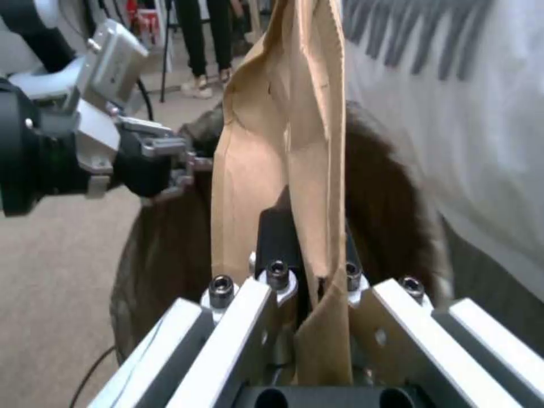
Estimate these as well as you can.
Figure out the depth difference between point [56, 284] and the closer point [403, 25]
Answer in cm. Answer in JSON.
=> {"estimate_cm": 38.5}
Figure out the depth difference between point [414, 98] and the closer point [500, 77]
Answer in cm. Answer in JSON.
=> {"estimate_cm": 15.5}
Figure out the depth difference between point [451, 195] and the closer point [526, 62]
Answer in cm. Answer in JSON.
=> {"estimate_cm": 12.6}
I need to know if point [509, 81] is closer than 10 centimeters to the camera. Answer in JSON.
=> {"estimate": false}
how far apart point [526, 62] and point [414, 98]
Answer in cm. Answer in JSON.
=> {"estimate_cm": 18.6}
